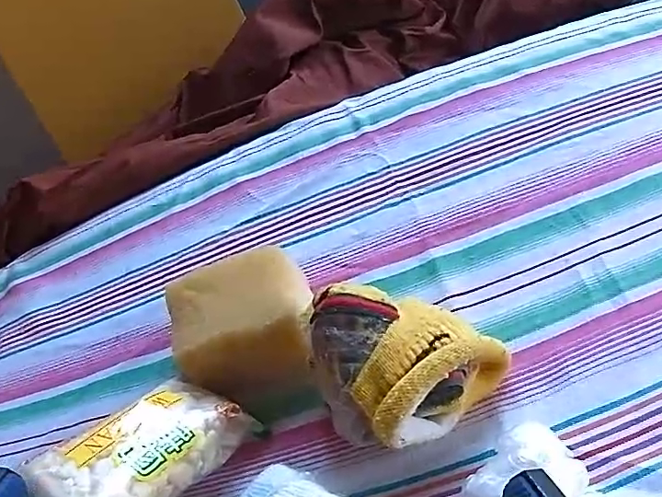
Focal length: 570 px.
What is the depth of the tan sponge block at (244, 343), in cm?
27.3
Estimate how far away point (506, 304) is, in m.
0.24
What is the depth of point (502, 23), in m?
0.46
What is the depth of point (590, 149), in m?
0.27
